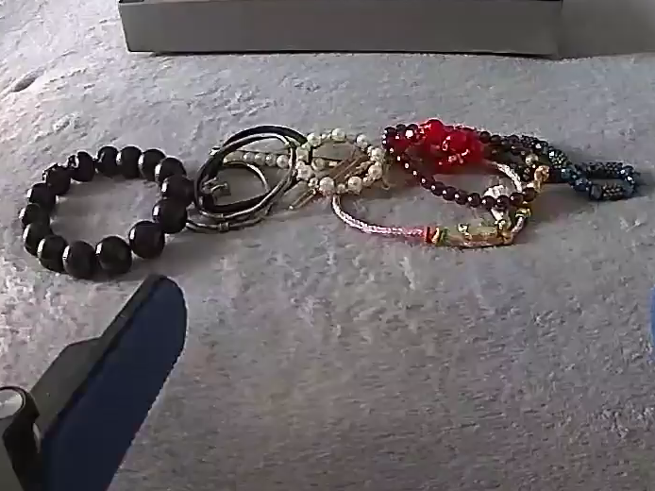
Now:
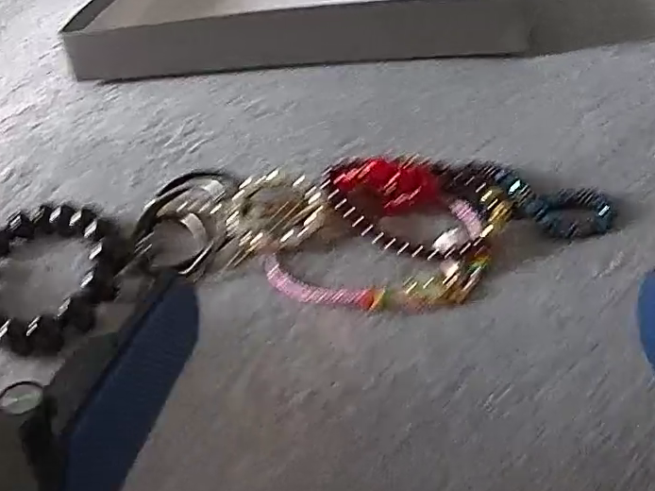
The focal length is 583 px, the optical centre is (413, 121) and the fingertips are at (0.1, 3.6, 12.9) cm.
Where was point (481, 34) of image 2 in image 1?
[516, 35]
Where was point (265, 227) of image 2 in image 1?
[329, 174]
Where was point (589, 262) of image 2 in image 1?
[618, 218]
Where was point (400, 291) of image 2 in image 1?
[455, 230]
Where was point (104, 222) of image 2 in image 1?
[170, 163]
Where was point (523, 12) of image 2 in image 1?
[553, 21]
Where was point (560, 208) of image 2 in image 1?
[591, 175]
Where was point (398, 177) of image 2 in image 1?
[450, 140]
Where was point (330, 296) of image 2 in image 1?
[393, 232]
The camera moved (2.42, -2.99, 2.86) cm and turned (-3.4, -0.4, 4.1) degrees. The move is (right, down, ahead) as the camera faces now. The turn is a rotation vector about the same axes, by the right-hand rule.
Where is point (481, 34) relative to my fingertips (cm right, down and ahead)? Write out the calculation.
Match in image 1: (516, 35)
Lens distortion: small
Without the rotation = (516, 35) rotated by (3.4, 0.4, -4.1) degrees = (514, -8)
Disparity in y = -8 - 34 = -42 px
Pixels from centre = -8 - 121 = -129 px
Depth = (focal length * move down - pixels from centre * move ahead) / disparity = (583 * (-2.99) - (-129) * 2.86) / (-42) = (-1743.17 - (-368.94)) / (-42) = -1374.23 / (-42) = 32.7 cm
Right of the camera = (x - centre x) * depth / focal length = (481 - 413) * 32.7 / 583 = 3.8 cm
Down from the camera = (y - centre y) * depth / focal length = (34 - 121) * 32.7 / 583 = -4.9 cm
Offset = (right, down, depth) - fingertips = (3.8, -4.9, 32.7) - (0.1, 3.6, 12.9) = (3.7, -8.5, 19.8) cm
Between the fingers? no
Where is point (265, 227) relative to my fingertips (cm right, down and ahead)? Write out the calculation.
Match in image 1: (329, 174)
Lens distortion: small
Without the rotation = (329, 174) rotated by (3.4, 0.4, -4.1) degrees = (336, 145)
Disparity in y = 145 - 227 = -82 px
Pixels from centre = 145 - 121 = 24 px
Depth = (focal length * move down - pixels from centre * move ahead) / disparity = (583 * (-2.99) - 24 * 2.86) / (-82) = (-1743.17 - 68.64) / (-82) = -1811.81 / (-82) = 22.1 cm
Right of the camera ≈ -5.8 cm
Down from the camera ≈ 4.1 cm
Offset = (right, down, depth) - fingertips = (-5.8, 4.1, 22.1) - (0.1, 3.6, 12.9) = (-5.9, 0.5, 9.2) cm
Between the fingers? no
